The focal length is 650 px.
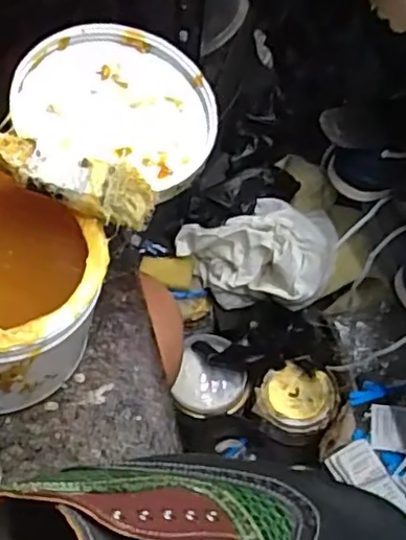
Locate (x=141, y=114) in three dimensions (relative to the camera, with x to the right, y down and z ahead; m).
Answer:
(-0.035, -0.084, 0.371)

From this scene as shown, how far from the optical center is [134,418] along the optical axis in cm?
35.4

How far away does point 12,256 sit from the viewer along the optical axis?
0.322m

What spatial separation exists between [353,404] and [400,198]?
235mm

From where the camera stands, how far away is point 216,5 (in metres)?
0.754

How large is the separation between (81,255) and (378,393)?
0.511 metres

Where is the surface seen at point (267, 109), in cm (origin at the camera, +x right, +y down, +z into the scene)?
(7.8, -19.7, 85.7)

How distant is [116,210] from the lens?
1.031ft

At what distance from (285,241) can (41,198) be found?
0.431 metres

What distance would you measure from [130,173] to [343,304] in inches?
20.00

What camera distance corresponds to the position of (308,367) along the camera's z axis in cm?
77.3

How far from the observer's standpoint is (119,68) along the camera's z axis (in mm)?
381

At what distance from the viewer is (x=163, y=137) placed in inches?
14.32

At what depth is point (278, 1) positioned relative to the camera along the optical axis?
113.1 centimetres

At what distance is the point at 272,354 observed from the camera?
0.766 m

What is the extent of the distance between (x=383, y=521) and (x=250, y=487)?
6.8cm

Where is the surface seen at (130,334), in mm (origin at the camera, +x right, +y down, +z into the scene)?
(-44, 39, 384)

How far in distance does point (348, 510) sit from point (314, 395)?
496 mm
